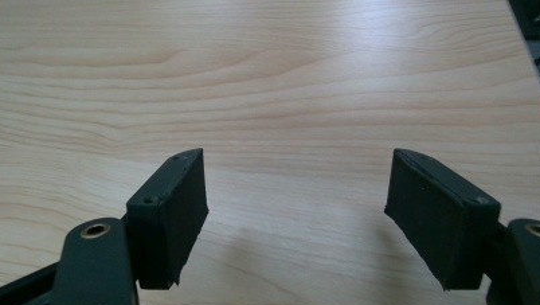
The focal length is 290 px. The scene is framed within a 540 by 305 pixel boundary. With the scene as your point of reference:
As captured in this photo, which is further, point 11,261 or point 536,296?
point 11,261

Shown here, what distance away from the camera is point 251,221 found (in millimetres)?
122

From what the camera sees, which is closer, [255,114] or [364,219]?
[364,219]

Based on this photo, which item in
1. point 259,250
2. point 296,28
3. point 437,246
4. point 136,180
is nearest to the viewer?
point 437,246

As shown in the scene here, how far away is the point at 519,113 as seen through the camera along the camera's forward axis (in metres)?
0.13

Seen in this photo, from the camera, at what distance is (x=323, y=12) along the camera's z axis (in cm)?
19.2

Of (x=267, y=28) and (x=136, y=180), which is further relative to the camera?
(x=267, y=28)

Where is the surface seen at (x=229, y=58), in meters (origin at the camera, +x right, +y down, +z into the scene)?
(-0.025, -0.058, 0.181)

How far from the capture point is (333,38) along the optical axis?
0.578 ft

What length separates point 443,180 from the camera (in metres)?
0.07

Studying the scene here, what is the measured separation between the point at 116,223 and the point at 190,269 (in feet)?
0.18

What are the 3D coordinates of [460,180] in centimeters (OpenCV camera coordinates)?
(4.7, 0.7, 7.1)

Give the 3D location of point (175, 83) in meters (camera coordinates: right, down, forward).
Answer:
(-0.057, -0.041, 0.176)

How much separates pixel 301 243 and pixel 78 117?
14.9 centimetres

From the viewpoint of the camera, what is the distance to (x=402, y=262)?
10.5cm

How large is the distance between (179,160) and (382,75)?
0.385 ft

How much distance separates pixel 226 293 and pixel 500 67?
0.551 ft

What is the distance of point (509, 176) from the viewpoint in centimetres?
11.5

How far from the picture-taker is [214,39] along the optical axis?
19.4 centimetres

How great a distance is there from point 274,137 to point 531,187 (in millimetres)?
106

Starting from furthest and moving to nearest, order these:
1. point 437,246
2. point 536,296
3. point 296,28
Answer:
point 296,28 → point 437,246 → point 536,296

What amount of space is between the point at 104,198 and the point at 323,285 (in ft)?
0.35

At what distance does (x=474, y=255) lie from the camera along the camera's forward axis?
0.07 metres
